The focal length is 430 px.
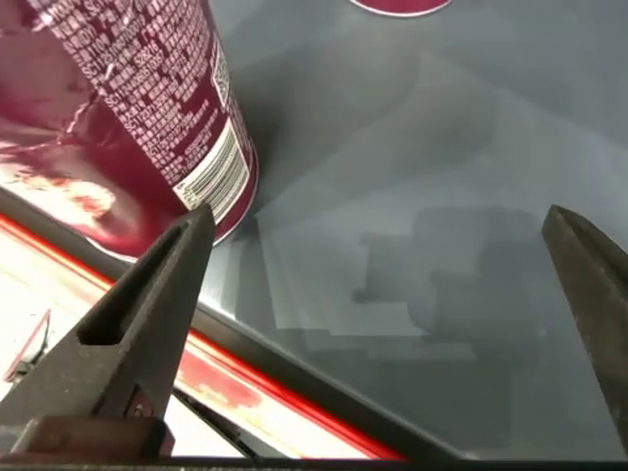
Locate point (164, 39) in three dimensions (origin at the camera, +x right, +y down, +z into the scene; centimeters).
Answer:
(-2.9, -3.9, 8.7)

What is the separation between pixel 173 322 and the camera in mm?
97

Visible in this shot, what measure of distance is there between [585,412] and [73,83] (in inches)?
6.53

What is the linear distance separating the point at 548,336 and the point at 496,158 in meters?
0.069

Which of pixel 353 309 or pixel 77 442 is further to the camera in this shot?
pixel 353 309

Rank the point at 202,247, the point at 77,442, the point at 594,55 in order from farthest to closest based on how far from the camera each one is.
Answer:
the point at 594,55
the point at 202,247
the point at 77,442

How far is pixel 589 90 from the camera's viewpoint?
0.174m

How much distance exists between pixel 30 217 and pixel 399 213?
0.426 ft

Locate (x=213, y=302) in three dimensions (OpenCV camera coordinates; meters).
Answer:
(-0.033, 0.022, 0.145)

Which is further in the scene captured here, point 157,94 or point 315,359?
point 315,359

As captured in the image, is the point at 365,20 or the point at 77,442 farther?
the point at 365,20

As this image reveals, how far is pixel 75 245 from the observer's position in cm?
15.3

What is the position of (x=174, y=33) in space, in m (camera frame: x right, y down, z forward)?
(-0.028, -0.041, 0.089)

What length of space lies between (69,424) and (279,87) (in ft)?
0.455

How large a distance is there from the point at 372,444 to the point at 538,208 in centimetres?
10.4

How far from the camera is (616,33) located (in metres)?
0.184

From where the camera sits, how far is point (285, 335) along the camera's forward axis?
141 millimetres

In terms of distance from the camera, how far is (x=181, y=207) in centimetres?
12.8

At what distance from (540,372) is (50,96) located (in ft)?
0.502

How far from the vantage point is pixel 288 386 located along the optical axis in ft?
0.456

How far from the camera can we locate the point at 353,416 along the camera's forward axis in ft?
0.449

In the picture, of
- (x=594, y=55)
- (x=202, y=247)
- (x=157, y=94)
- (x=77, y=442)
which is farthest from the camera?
(x=594, y=55)

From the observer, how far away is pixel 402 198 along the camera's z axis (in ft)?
0.516
